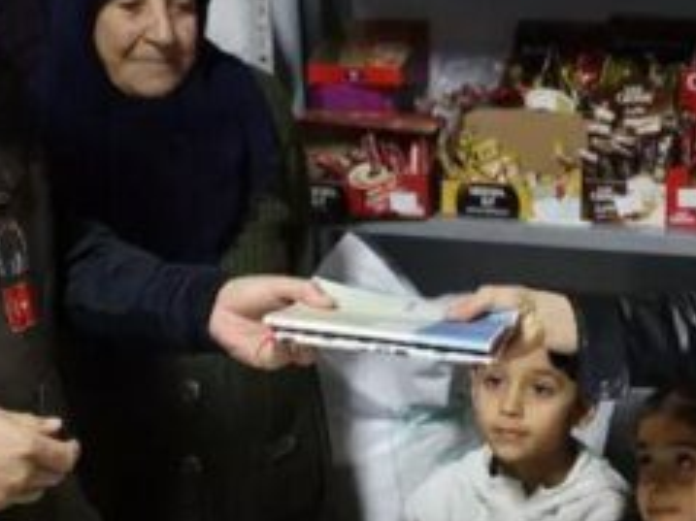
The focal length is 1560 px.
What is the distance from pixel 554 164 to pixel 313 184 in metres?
0.48

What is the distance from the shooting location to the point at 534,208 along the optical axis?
9.59 feet

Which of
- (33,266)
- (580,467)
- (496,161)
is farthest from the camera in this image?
(496,161)

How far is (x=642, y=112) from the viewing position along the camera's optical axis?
2.88 meters

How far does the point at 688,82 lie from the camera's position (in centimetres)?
284

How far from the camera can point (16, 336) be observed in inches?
72.8

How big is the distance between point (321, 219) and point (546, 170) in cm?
45

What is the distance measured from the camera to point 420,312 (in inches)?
73.5

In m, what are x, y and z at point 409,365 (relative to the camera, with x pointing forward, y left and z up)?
(2.85, -0.11, -0.19)

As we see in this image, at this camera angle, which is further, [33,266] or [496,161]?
[496,161]

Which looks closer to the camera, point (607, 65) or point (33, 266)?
point (33, 266)

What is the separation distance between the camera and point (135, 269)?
2.10 meters

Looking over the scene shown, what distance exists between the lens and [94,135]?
2.65 metres

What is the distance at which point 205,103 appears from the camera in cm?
267

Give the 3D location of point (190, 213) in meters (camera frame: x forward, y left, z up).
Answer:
(2.68, 0.27, 0.08)

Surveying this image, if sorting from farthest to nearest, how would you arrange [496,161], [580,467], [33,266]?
[496,161], [580,467], [33,266]

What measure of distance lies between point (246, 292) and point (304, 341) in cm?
18

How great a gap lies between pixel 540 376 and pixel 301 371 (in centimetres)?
54

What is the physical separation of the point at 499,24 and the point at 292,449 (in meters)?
1.06

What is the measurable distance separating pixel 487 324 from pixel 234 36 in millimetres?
1522

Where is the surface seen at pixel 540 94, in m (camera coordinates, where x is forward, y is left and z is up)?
(2.96, -0.37, 0.32)

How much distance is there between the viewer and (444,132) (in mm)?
3032
